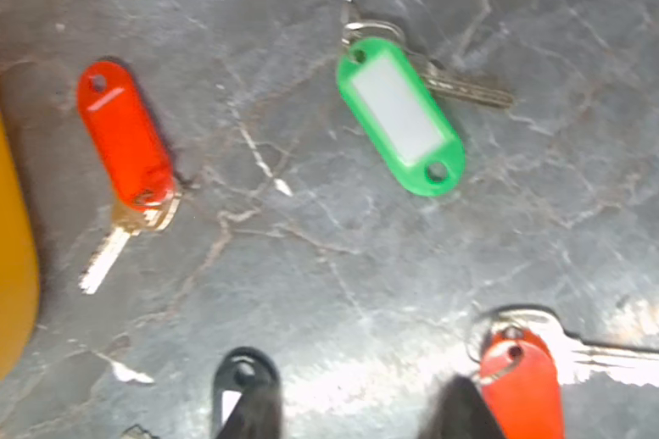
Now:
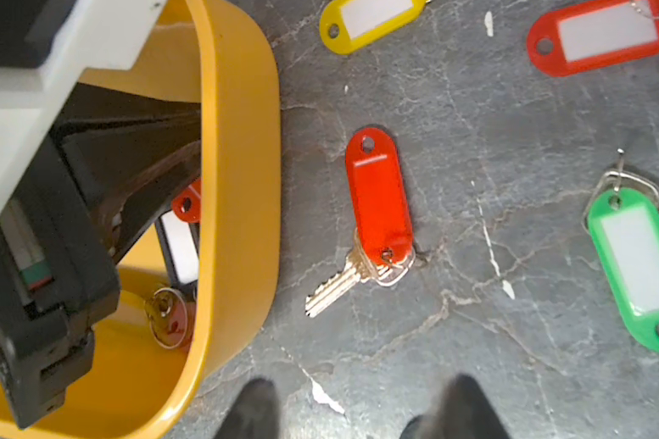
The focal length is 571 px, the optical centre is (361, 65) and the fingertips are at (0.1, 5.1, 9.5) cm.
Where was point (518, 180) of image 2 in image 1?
[265, 68]
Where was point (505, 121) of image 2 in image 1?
[236, 7]
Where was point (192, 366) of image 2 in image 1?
out of view
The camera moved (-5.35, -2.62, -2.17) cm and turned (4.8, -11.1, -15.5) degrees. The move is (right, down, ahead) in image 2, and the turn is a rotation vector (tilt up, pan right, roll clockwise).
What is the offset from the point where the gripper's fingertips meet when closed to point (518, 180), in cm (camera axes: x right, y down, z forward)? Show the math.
Same point in image 1: (265, 68)
Lens distortion: small
Corrected for the turn = (265, 68) rotated by (-4.8, 11.1, 15.5) degrees = (371, 104)
Shift in x = 371 - 518 = -147 px
Pixels from centre = 371 - 361 = 10 px
Depth = (focal length * move right - pixels from centre * move ahead) / shift = (571 * (-5.35) - 10 * (-2.17)) / (-147) = (-3054.85 - (-21.7)) / (-147) = -3033.15 / (-147) = 20.6 cm
Right of the camera ~ 5.7 cm
Down from the camera ~ 3.9 cm
From the fingertips = (right, down, depth) - fingertips = (5.7, 3.9, 20.6) - (0.1, 5.1, 9.5) = (5.6, -1.2, 11.1) cm
If I closed now, would that point be between the fingertips? no
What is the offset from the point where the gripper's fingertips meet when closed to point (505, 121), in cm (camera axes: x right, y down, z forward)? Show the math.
Same point in image 1: (236, 7)
Lens distortion: small
Corrected for the turn = (236, 7) rotated by (-4.8, 11.1, 15.5) degrees = (361, 40)
Shift in x = 361 - 505 = -144 px
Pixels from centre = 361 - 361 = 0 px
Depth = (focal length * move right - pixels from centre * move ahead) / shift = (571 * (-5.35) - 0 * (-2.17)) / (-144) = (-3054.85 - 0) / (-144) = -3054.85 / (-144) = 21.2 cm
Right of the camera ~ 5.4 cm
Down from the camera ~ 1.9 cm
From the fingertips = (right, down, depth) - fingertips = (5.4, 1.9, 21.2) - (0.1, 5.1, 9.5) = (5.3, -3.2, 11.7) cm
If I closed now, would that point be between the fingertips? no
